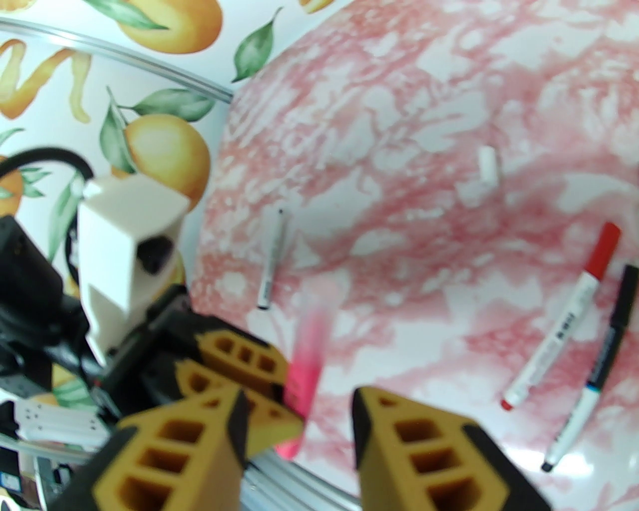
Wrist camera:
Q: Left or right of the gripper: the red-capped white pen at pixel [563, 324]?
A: Should be right.
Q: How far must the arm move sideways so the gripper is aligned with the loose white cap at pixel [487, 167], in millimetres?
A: 145 millimetres to the right, approximately.
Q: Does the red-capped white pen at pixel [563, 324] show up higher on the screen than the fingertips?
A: Yes.
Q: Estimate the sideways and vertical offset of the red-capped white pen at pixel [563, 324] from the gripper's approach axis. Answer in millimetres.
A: It's 164 millimetres to the right and 32 millimetres down in the gripper's frame.
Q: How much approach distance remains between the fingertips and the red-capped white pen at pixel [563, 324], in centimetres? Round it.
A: Close to 5 centimetres.
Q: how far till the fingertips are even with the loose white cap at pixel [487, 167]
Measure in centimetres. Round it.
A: It's 17 centimetres.
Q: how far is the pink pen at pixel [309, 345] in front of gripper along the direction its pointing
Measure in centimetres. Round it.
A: 3 centimetres.
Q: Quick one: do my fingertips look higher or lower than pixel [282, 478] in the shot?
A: In the shot, the fingertips appear higher than pixel [282, 478].
